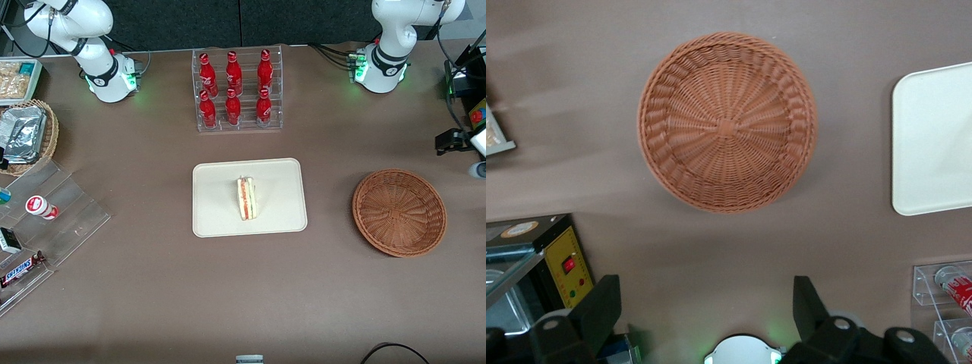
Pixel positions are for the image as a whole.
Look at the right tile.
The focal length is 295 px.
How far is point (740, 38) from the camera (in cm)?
42.9
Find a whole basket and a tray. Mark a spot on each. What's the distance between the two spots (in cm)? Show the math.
Whole basket: at (727, 122), depth ≈ 51.4 cm
Tray: at (935, 144), depth ≈ 53.0 cm
Gap across the image ≈ 37.7 cm
Depth gap = 53.0 - 51.4 = 1.6 cm
Distance = sqrt(gap across the image^2 + depth gap^2) = sqrt(37.7^2 + 1.6^2) = 37.7 cm
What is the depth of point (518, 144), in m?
0.555
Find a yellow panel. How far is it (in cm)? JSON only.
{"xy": [565, 265], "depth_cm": 55.9}
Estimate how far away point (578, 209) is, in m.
0.600
